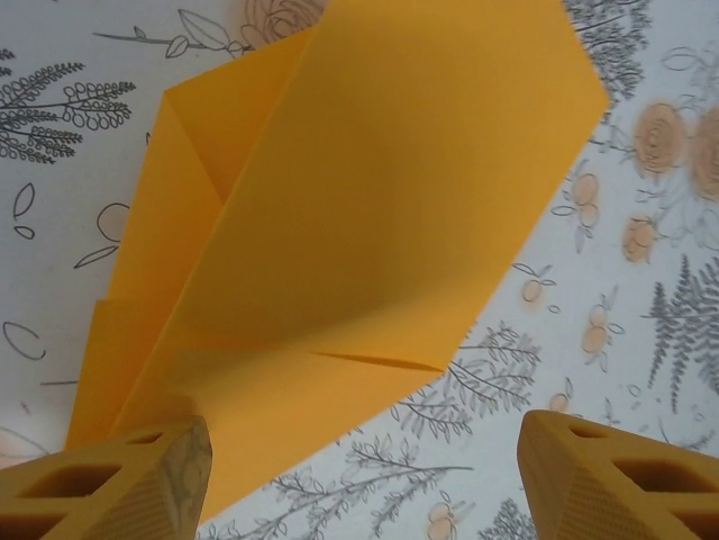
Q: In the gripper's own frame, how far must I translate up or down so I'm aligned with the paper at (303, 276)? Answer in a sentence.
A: Shift 0.028 m up.
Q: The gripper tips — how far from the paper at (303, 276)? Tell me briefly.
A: 0.037 m, roughly.
